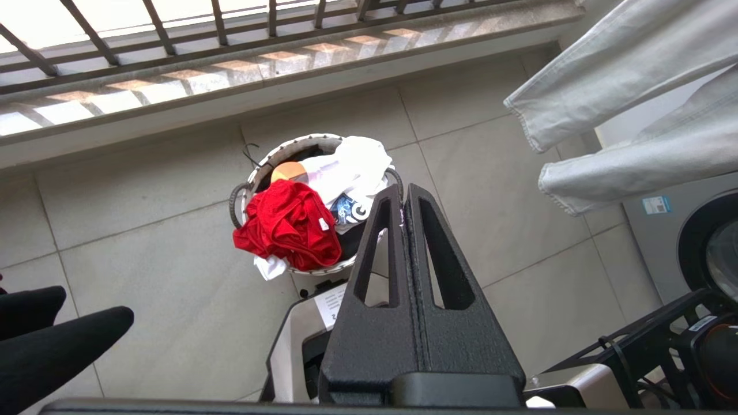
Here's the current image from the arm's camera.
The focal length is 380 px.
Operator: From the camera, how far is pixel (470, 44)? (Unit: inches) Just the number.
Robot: 51.6
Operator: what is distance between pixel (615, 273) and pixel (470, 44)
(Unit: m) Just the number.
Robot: 1.166
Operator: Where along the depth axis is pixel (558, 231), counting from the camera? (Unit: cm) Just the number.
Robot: 158.0
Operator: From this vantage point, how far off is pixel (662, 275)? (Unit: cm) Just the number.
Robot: 154.0
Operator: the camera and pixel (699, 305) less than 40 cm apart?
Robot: no
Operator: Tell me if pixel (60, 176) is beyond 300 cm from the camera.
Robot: no
